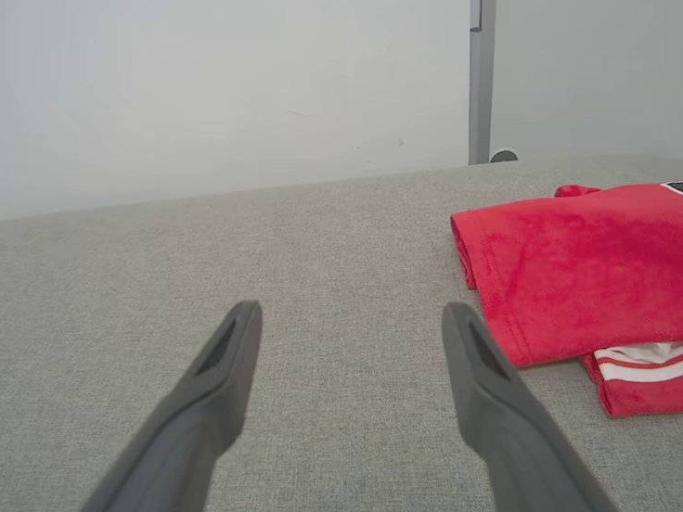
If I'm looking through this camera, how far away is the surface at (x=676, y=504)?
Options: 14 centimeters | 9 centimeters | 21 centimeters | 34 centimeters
21 centimeters
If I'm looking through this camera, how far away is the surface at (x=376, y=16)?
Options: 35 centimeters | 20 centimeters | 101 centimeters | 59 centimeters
59 centimeters
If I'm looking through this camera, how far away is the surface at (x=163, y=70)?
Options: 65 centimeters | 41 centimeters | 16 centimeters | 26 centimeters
65 centimeters
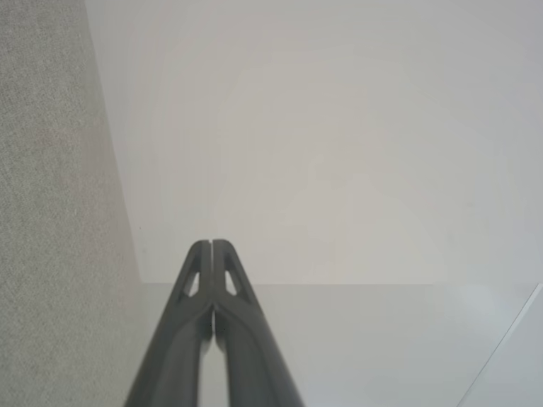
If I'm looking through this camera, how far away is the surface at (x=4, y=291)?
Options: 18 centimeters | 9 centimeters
18 centimeters
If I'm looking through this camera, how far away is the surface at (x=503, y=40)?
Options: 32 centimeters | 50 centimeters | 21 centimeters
50 centimeters
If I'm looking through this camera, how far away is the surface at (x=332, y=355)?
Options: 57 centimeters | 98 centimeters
98 centimeters
